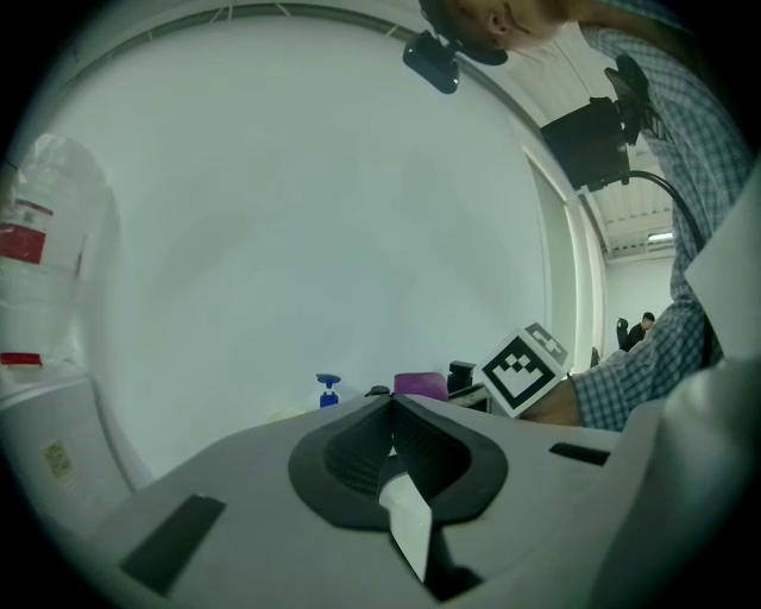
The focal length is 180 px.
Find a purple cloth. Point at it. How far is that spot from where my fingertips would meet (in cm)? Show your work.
Where the fingertips would meet: at (394, 385), depth ≈ 11.0 cm
Purple cloth: at (410, 383), depth ≈ 27.0 cm
Ahead = object depth - fingertip depth = 27.0 - 11.0 = 16.0 cm
Right of the fingertips ≈ 3.7 cm
Down from the fingertips ≈ 7.5 cm
Distance = √(ahead² + right² + down²) = √(16.0² + 3.7² + 7.5²) = 18.1 cm
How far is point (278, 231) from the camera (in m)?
0.29
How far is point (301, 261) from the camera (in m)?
0.31
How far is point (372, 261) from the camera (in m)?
0.36
